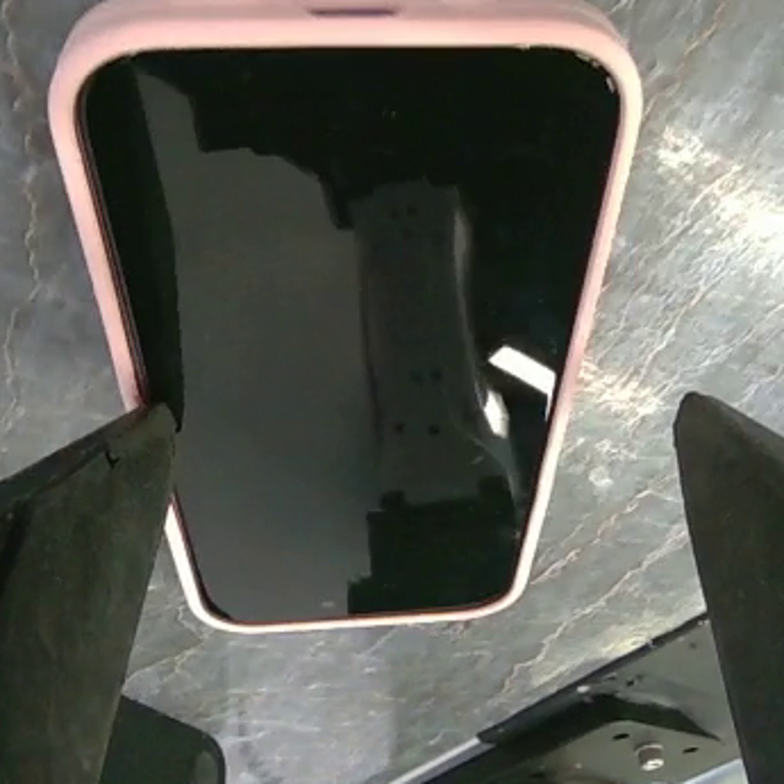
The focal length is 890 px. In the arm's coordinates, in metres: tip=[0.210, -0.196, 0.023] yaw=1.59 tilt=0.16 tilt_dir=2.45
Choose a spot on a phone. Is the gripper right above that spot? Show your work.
Phone: pixel (353, 305)
Spot straight below the gripper: (420, 381)
Gap right in the picture ≈ -0.011 m
Gap up in the picture ≈ 0.019 m
Picture right, in the arm's axes = (cos(yaw), sin(yaw)) = (cos(1.59), sin(1.59)) = (-0.019, 1.000)
Picture up, in the arm's axes = (-sin(yaw), cos(yaw)) = (-1.000, -0.019)
Move = gap right * picture right + gap up * picture up = -0.011 * (-0.019, 1.000) + 0.019 * (-1.000, -0.019) = (-0.019, -0.011) m
Goal = tip + move = (0.210, -0.196) + (-0.019, -0.011) = (0.191, -0.207) m
Length of the move = sqrt((-0.019)^2 + (-0.011)^2) = 0.022 m
Lined up (within 0.02 m)? 0.022 >= 0.02, so no
